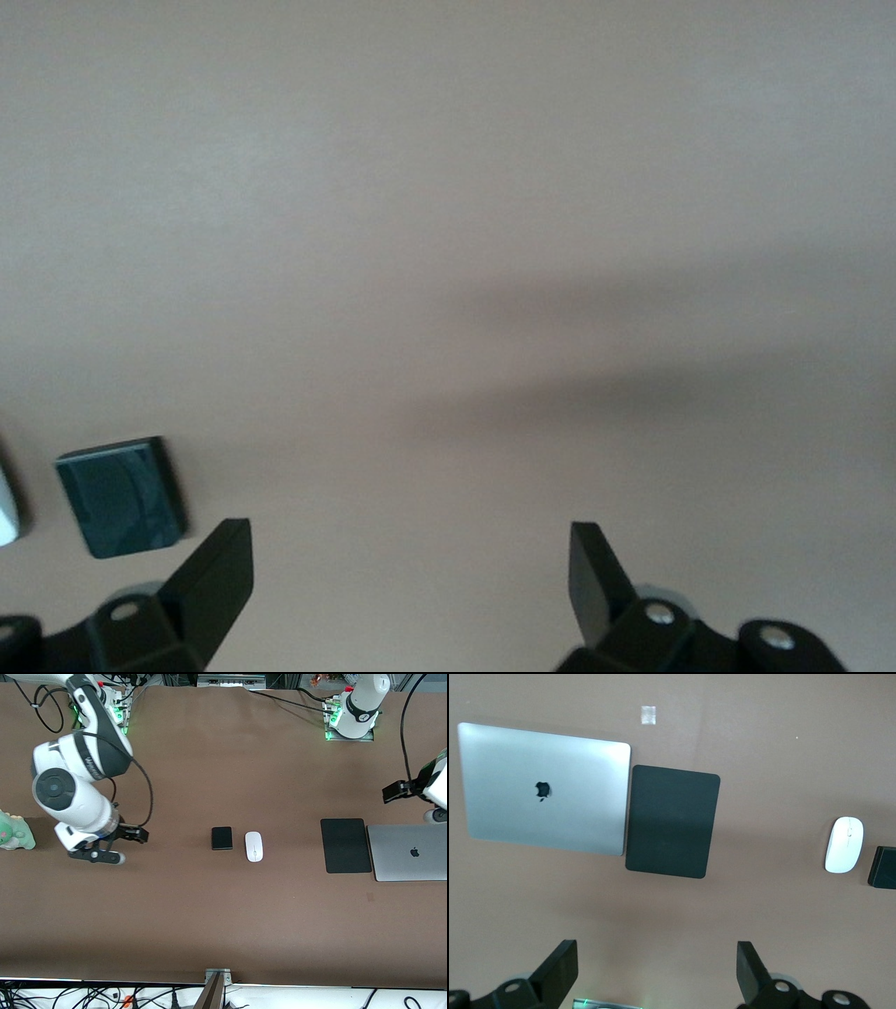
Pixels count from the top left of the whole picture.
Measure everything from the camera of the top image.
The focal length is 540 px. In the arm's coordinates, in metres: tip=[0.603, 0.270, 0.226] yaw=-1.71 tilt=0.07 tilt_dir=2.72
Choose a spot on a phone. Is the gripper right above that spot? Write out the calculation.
Phone: pixel (122, 496)
Spot straight below the gripper: (439, 364)
Error right in the image: about -0.235 m
Error up in the image: about -0.096 m
Image right, in the arm's axes = (cos(yaw), sin(yaw)) = (cos(-1.71), sin(-1.71)) = (-0.139, -0.990)
Image up, in the arm's axes = (-sin(yaw), cos(yaw)) = (0.990, -0.139)
Move = error right * image right + error up * image up = -0.235 * (-0.139, -0.990) + (-0.096) * (0.990, -0.139) = (-0.062, 0.246) m
New position = tip + move = (0.603, 0.270) + (-0.062, 0.246) = (0.541, 0.516) m
Length of the move = sqrt((-0.062)^2 + 0.246^2) = 0.254 m
Lined up (within 0.02 m)? 0.254 >= 0.02, so no
